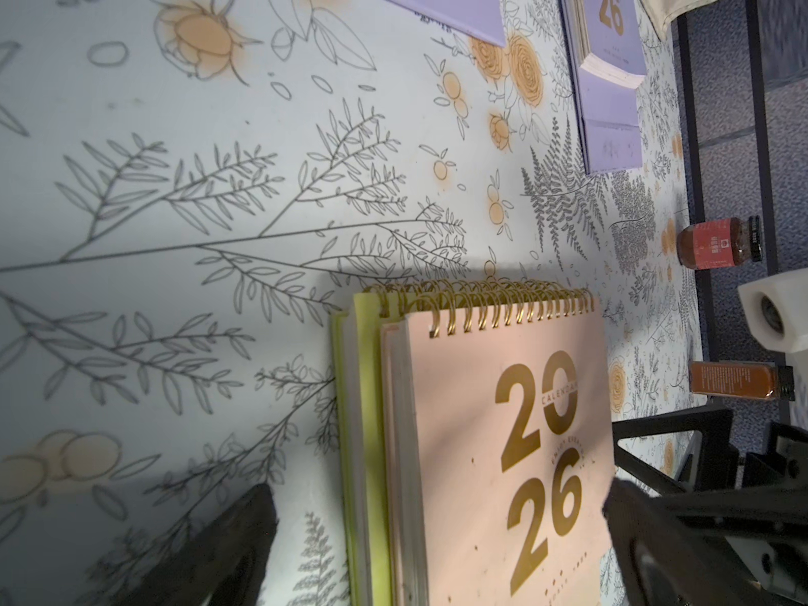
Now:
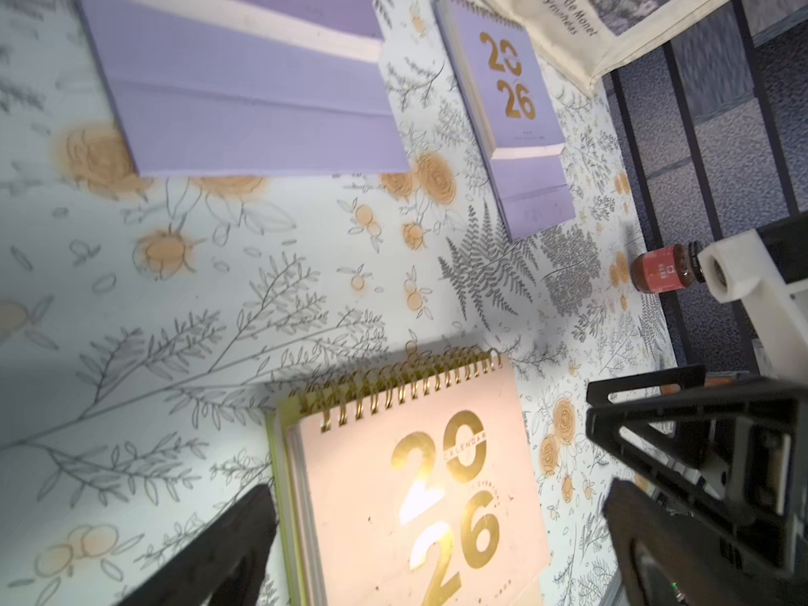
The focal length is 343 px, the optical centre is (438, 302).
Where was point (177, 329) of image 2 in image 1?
[217, 162]
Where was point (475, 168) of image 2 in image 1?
[561, 74]
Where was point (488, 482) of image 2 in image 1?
[576, 439]
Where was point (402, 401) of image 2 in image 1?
[508, 323]
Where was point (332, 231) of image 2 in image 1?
[416, 93]
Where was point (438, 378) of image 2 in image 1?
[542, 306]
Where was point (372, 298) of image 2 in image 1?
[454, 195]
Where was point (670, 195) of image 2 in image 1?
[722, 168]
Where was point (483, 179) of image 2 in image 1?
[567, 91]
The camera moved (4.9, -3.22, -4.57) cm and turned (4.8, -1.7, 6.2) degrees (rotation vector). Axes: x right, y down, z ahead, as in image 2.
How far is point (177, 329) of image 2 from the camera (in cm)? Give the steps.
Match in image 1: (217, 162)
Lens distortion: small, but non-square pixels can throw off triangulation
Estimated depth ≈ 14.4 cm
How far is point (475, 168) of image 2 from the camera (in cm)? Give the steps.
Match in image 1: (561, 74)
Lens distortion: small, but non-square pixels can throw off triangulation
Estimated depth ≈ 31.1 cm
